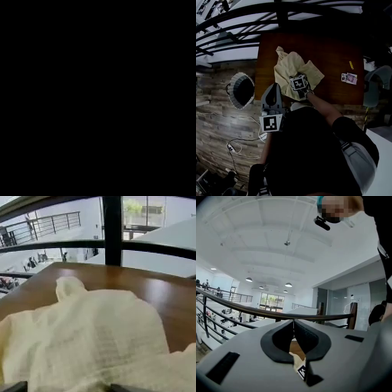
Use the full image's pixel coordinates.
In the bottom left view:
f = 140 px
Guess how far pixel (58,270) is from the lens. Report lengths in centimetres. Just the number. 43
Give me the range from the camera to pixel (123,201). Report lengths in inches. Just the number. 16
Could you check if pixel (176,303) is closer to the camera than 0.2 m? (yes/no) no
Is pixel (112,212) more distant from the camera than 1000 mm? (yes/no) no
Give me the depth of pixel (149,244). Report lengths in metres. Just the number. 0.42
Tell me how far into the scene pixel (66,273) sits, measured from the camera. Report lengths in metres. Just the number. 0.40
